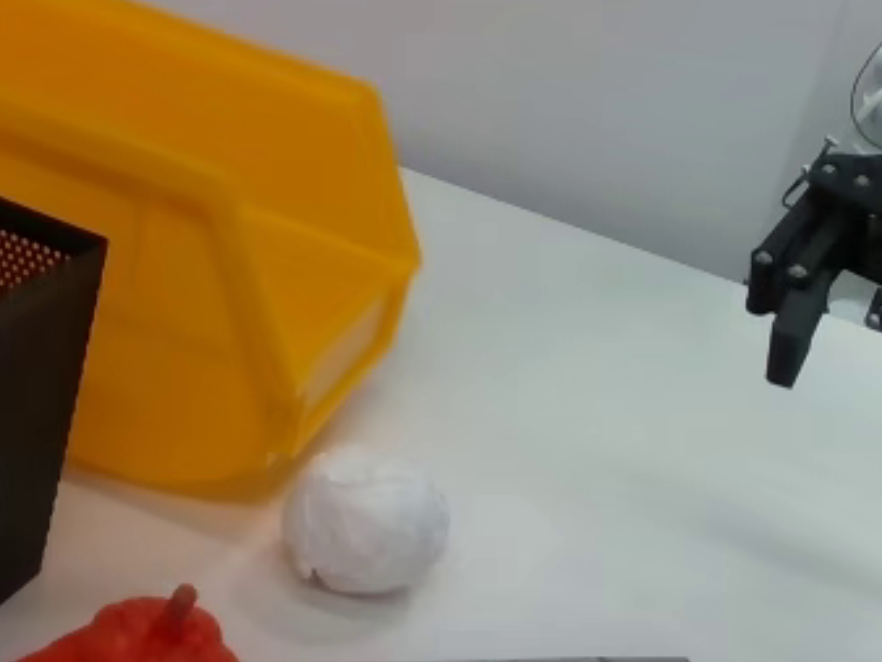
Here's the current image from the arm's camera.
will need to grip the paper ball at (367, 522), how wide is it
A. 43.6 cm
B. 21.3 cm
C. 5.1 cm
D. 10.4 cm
C. 5.1 cm
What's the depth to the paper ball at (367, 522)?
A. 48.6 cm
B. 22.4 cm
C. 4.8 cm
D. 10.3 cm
A. 48.6 cm
